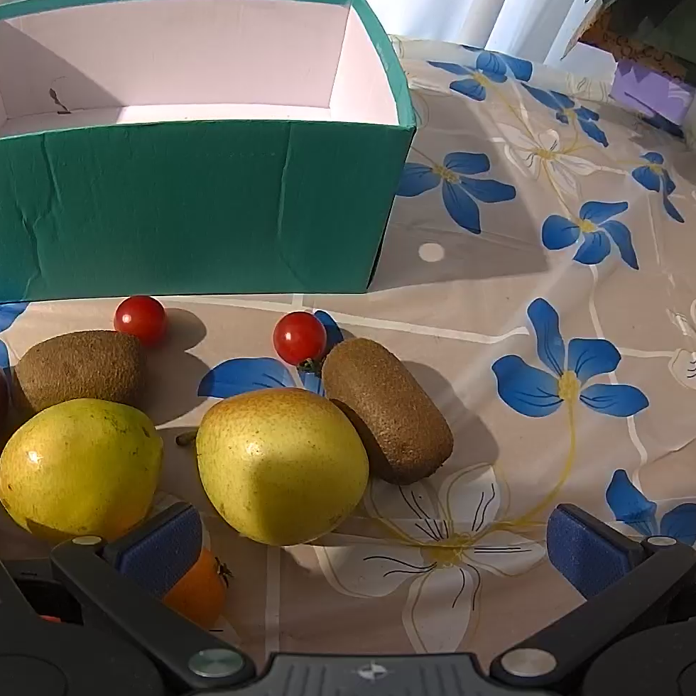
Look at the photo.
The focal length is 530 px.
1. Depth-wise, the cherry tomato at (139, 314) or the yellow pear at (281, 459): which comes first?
The yellow pear
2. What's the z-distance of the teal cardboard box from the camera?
Roughly 180 mm
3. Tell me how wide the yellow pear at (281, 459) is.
Roughly 61 mm
